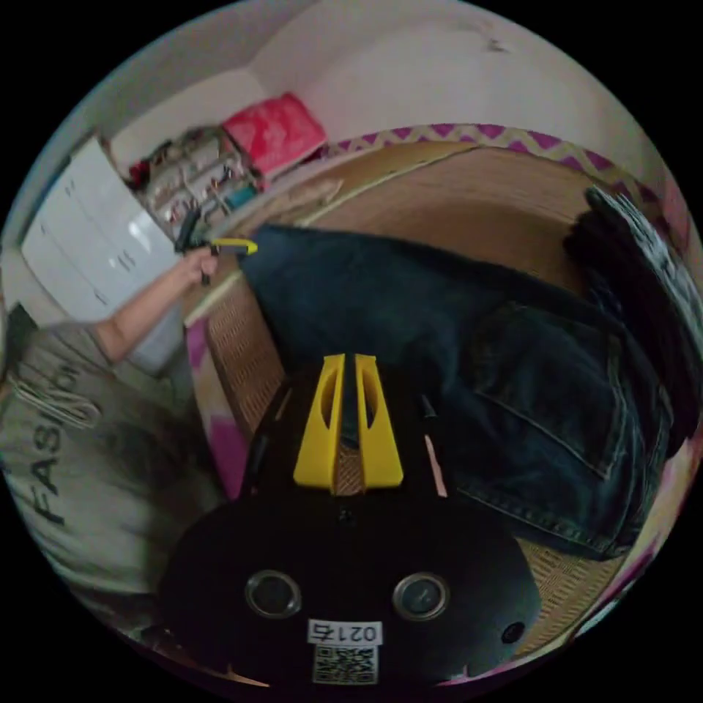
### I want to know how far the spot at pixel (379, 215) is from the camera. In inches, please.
It's 17.2 inches away.

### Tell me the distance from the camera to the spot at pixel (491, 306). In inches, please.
Somewhere near 9.3 inches.

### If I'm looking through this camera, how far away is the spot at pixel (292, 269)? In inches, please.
Approximately 16.2 inches.

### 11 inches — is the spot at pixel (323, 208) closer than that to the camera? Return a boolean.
false

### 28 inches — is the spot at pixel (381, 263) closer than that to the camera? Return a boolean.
true

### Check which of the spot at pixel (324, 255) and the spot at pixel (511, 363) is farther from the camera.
The spot at pixel (324, 255), by depth.

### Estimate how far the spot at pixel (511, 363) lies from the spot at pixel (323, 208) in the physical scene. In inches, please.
I get 25.4 inches.

